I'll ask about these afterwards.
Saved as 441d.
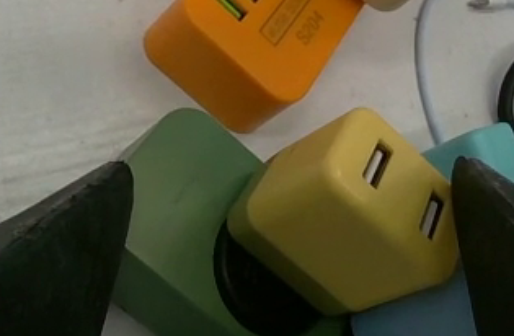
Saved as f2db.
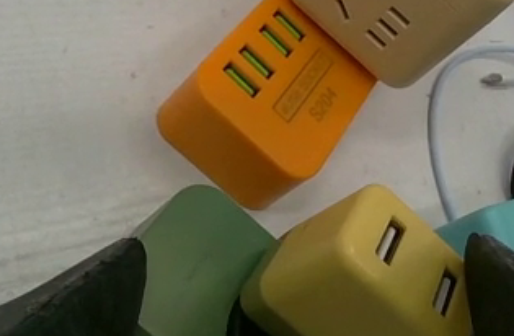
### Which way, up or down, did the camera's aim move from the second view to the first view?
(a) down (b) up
a

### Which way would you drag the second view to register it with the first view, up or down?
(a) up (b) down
a

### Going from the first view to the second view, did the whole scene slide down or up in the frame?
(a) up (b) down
b

